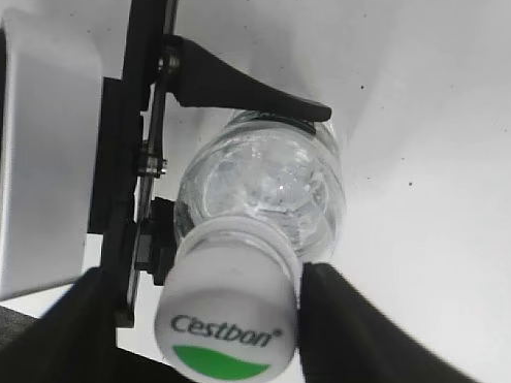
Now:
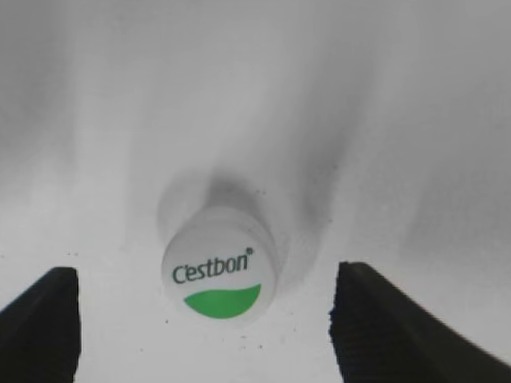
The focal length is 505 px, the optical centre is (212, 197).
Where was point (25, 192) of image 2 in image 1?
[429, 40]
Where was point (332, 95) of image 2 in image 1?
out of view
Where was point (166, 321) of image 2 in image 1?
[507, 124]
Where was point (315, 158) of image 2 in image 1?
out of view
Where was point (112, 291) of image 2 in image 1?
[473, 105]
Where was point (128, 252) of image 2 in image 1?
[492, 78]
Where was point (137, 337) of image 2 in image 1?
[484, 135]
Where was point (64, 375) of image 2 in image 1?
on the gripper
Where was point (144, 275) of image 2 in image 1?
[499, 92]
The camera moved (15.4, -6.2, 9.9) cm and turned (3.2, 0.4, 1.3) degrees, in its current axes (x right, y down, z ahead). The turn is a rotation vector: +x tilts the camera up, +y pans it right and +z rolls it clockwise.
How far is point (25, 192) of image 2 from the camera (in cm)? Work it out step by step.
In image 1: (429, 40)
Lens distortion: small
Corrected for the turn = (429, 40) rotated by (-3.2, -0.4, -1.3) degrees = (418, 66)
Shift in x = 418 − 25 = 393 px
Pixels from centre = 418 − 212 = 206 px
Depth = (focal length × move right − pixels from centre × move ahead) / shift = (505 × 15.4 − 206 × 9.9) / 393 = (7777 − 2039.4) / 393 = 5737.6 / 393 = 14.6 cm
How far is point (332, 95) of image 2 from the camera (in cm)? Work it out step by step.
In image 1: out of view, so can't triangulate
Estimated depth ≈ 12.2 cm
